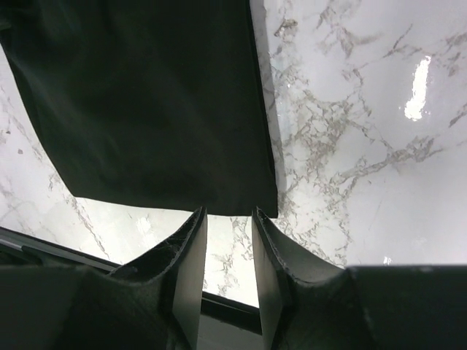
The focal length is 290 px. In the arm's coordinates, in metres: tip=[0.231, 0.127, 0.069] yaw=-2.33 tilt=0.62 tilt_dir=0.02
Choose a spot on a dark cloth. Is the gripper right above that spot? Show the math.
Dark cloth: at (140, 90)
Going straight down, the gripper lands at: (265, 175)
Gap right in the picture ≈ -0.096 m
Gap up in the picture ≈ 0.051 m
Picture right, in the arm's axes = (cos(yaw), sin(yaw)) = (cos(-2.33), sin(-2.33)) = (-0.688, -0.725)
Picture up, in the arm's axes = (-sin(yaw), cos(yaw)) = (0.725, -0.688)
Move = gap right × picture right + gap up × picture up = -0.096 × (-0.688, -0.725) + 0.051 × (0.725, -0.688) = (0.103, 0.035) m
Goal = tip + move = (0.231, 0.127) + (0.103, 0.035) = (0.334, 0.162) m
Distance to move = √(0.103² + 0.035²) = 0.109 m
Lined up (within 0.02 m)? 0.109 ≥ 0.02, so no
